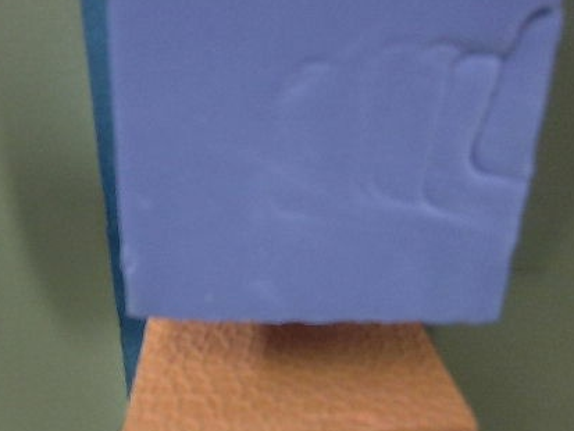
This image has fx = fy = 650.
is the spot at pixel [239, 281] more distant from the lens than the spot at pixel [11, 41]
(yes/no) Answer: No.
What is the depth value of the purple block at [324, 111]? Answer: Roughly 0.091 m.
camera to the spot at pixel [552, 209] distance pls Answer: Roughly 0.162 m.
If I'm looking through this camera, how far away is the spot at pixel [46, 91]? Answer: Roughly 0.146 m.
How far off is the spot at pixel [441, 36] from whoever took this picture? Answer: Roughly 0.088 m.
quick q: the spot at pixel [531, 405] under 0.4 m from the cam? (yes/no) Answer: Yes.
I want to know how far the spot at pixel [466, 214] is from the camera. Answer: Roughly 0.096 m.
